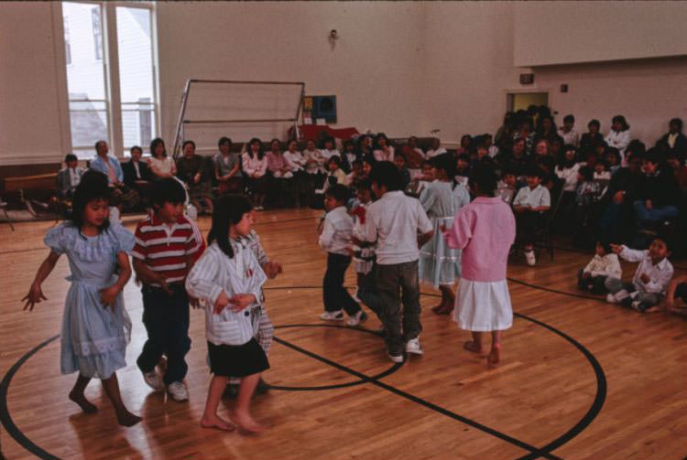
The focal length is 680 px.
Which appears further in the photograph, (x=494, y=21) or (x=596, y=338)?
(x=494, y=21)

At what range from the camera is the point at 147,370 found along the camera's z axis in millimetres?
3871

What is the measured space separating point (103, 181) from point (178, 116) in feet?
31.5

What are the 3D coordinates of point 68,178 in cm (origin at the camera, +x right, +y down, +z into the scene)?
(-395, -74, 982)

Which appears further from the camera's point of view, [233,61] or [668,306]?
[233,61]

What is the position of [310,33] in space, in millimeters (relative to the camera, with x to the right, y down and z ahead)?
(-686, -4043, 14039)

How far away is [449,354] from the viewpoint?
14.9 ft

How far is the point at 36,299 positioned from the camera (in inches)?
132

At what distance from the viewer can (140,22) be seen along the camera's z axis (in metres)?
12.1

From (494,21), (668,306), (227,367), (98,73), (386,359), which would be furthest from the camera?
(494,21)

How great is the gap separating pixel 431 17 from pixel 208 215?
7.63m

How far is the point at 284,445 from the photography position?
326 cm

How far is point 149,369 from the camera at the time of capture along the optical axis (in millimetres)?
3857

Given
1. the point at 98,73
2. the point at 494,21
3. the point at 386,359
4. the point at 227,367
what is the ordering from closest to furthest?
1. the point at 227,367
2. the point at 386,359
3. the point at 98,73
4. the point at 494,21

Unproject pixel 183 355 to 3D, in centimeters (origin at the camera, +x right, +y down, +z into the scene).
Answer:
(-89, 70, 382)

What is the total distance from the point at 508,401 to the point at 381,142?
9166mm

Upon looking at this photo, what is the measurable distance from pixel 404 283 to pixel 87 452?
2.04 m

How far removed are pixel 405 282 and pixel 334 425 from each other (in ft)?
3.69

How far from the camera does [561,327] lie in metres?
5.12

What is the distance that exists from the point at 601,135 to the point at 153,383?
9.32 m

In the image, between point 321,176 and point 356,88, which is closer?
point 321,176

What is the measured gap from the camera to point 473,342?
15.3ft

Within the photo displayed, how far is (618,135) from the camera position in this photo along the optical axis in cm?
1140
